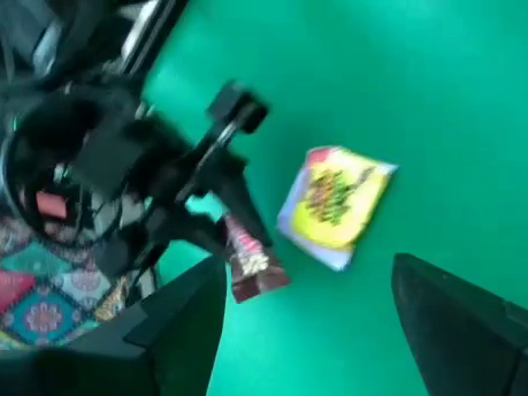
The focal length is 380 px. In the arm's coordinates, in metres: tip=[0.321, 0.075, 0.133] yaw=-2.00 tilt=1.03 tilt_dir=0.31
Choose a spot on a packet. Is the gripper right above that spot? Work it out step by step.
Packet: pixel (335, 202)
Going straight down, the gripper lands at: (488, 298)
Gap right in the image ≈ -0.088 m
Gap up in the image ≈ 0.073 m
Image right, in the arm's axes = (cos(yaw), sin(yaw)) = (cos(-2.00), sin(-2.00)) = (-0.416, -0.909)
Image up, in the arm's axes = (-sin(yaw), cos(yaw)) = (0.909, -0.416)
Move = gap right × image right + gap up × image up = -0.088 × (-0.416, -0.909) + 0.073 × (0.909, -0.416) = (0.103, 0.050) m
Target = tip + move = (0.321, 0.075) + (0.103, 0.050) = (0.424, 0.125) m
Length of the move = √(0.103² + 0.050²) = 0.114 m
Lined up (within 0.02 m)? 0.114 ≥ 0.02, so no
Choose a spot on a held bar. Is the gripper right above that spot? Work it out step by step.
Held bar: pixel (252, 264)
Going straight down, the gripper lands at: (488, 298)
Gap right in the image ≈ -0.133 m
Gap up in the image ≈ 0.028 m
Image right, in the arm's axes = (cos(yaw), sin(yaw)) = (cos(-2.00), sin(-2.00)) = (-0.416, -0.909)
Image up, in the arm's axes = (-sin(yaw), cos(yaw)) = (0.909, -0.416)
Move = gap right × image right + gap up × image up = -0.133 × (-0.416, -0.909) + 0.028 × (0.909, -0.416) = (0.081, 0.109) m
Target = tip + move = (0.321, 0.075) + (0.081, 0.109) = (0.402, 0.184) m
Length of the move = √(0.081² + 0.109²) = 0.136 m
Lined up (within 0.02 m)? 0.136 ≥ 0.02, so no
